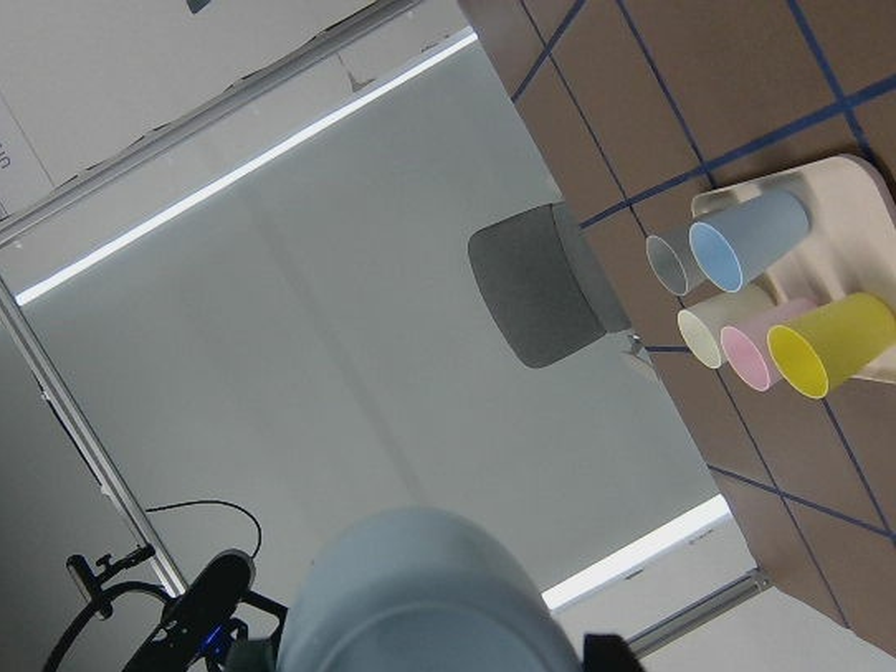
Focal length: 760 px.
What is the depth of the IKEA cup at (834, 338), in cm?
67.6
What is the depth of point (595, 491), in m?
2.283
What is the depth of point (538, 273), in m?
2.000
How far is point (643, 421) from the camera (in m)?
2.260
